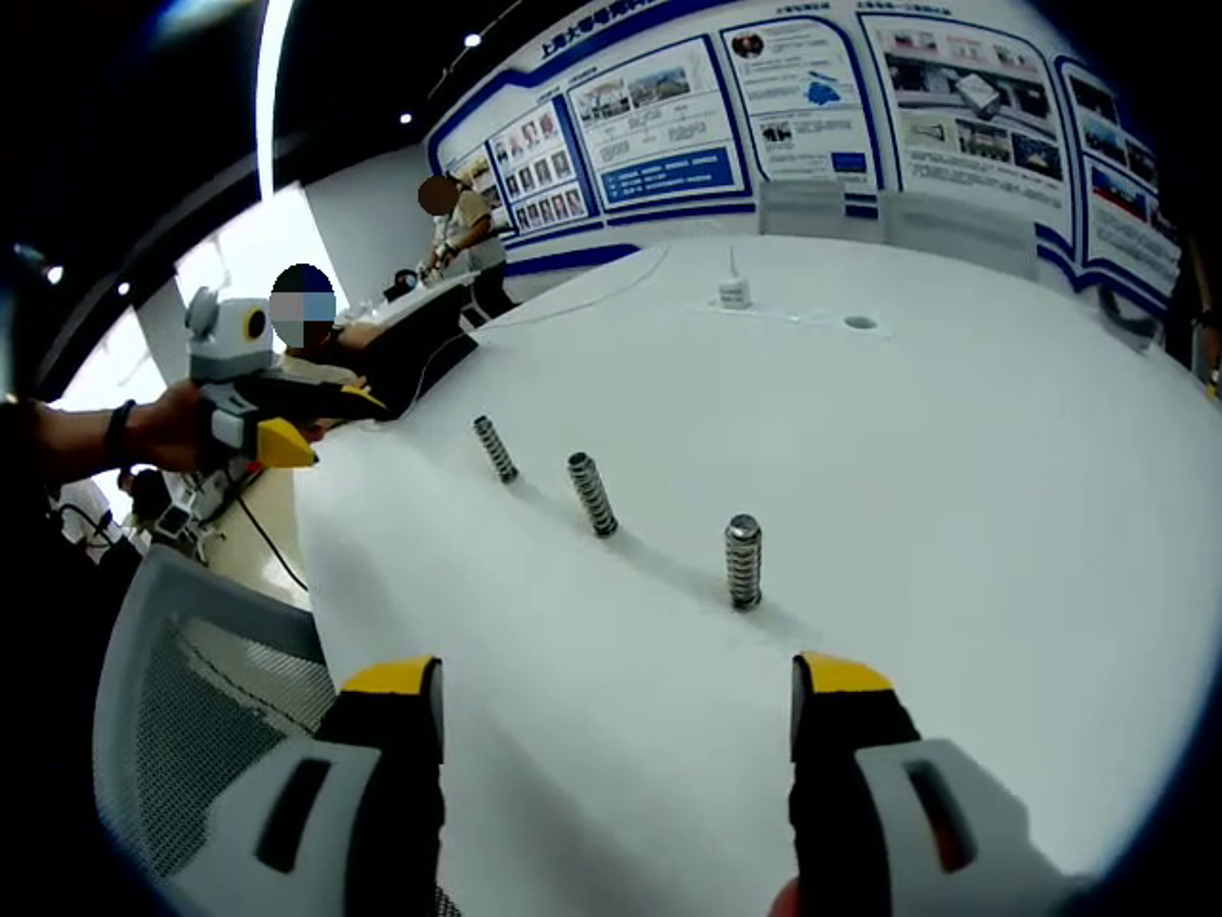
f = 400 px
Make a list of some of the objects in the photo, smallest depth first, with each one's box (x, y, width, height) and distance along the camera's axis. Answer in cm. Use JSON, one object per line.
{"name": "metal spring", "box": [726, 514, 36, 97], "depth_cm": 15.3}
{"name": "metal spring", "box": [569, 453, 50, 84], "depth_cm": 21.9}
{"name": "metal spring", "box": [474, 416, 45, 67], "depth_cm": 29.0}
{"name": "white plastic device", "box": [718, 246, 34, 63], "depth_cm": 46.6}
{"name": "gray mesh chair", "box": [758, 181, 126, 64], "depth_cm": 146.5}
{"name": "blue white poster board", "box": [491, 101, 99, 132], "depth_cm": 254.4}

